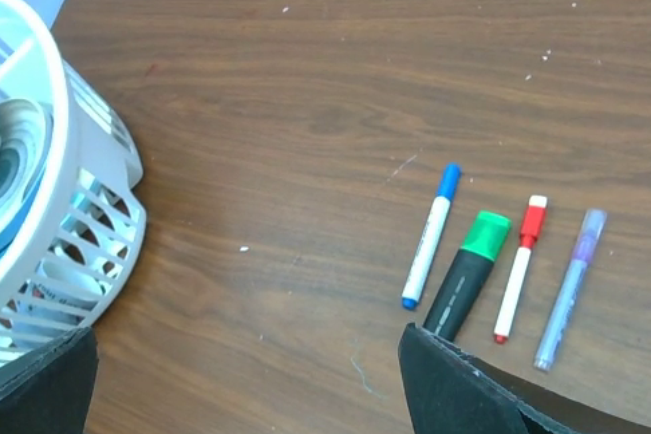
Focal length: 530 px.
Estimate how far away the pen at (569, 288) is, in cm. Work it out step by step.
True span ~ 12.0 cm
Opposite edges: (542, 368), (598, 209)
Apparent span = sqrt((598 - 542)**2 + (368 - 209)**2) = 169 px
Depth = focal length * true span / apparent span = 530 * 12.0 / 169 = 37.6 cm
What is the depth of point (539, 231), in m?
0.385
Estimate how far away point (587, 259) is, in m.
0.364
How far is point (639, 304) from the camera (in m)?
0.350
